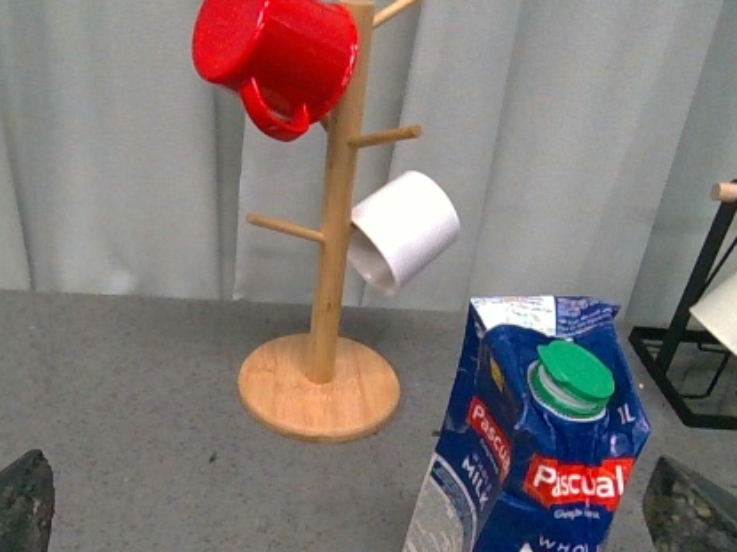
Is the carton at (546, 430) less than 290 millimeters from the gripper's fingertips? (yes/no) Yes.
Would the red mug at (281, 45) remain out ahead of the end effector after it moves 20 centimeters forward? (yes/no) Yes.
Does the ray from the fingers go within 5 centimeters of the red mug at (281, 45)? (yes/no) Yes.
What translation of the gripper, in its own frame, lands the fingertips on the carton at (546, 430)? Right 93 millimeters; down 96 millimeters; forward 140 millimeters.
